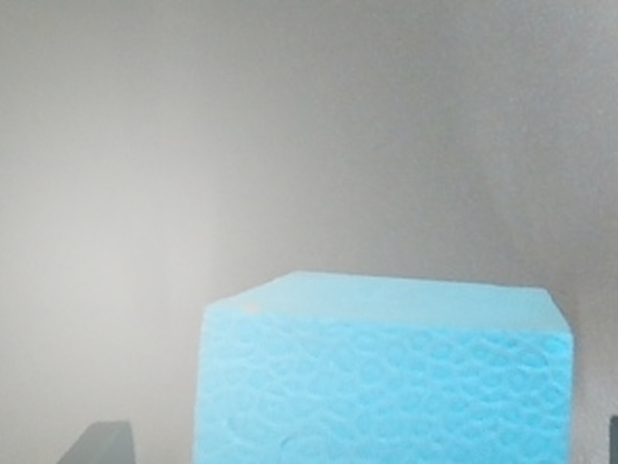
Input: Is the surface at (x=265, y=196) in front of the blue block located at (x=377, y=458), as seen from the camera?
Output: no
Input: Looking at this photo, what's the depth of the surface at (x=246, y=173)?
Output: Looking through the camera, the surface at (x=246, y=173) is about 197 mm away.
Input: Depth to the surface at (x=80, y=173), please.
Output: The range from the camera to the surface at (x=80, y=173) is 206 mm.
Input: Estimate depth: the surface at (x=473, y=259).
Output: Along the camera's viewing axis, the surface at (x=473, y=259) is 185 mm out.
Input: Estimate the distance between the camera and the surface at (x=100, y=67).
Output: As far as I can tell, the surface at (x=100, y=67) is 205 mm from the camera.
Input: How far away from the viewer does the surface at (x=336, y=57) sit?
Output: The surface at (x=336, y=57) appears at a camera distance of 191 mm.
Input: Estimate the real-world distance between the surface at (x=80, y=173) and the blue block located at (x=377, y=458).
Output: The Euclidean distance from the surface at (x=80, y=173) to the blue block located at (x=377, y=458) measures 114 mm.
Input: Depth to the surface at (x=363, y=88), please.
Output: The scene depth at the surface at (x=363, y=88) is 190 mm.
